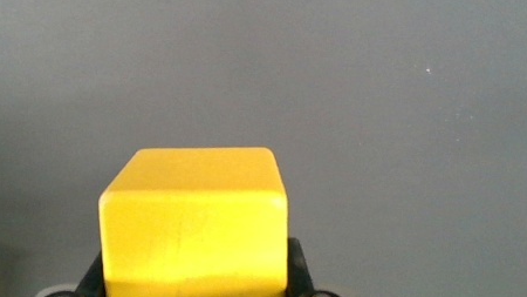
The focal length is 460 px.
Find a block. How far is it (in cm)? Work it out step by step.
Location: (194, 217)
Endpoints: (103, 254), (286, 254)
Apparent span = 286 - 103 = 183 px
Actual span ≈ 5.0 cm
Distance = focal length · actual span / apparent span = 460 · 5.0 / 183 = 12.6 cm
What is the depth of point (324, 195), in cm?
61.0
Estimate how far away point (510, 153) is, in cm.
58.9
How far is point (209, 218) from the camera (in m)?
0.122
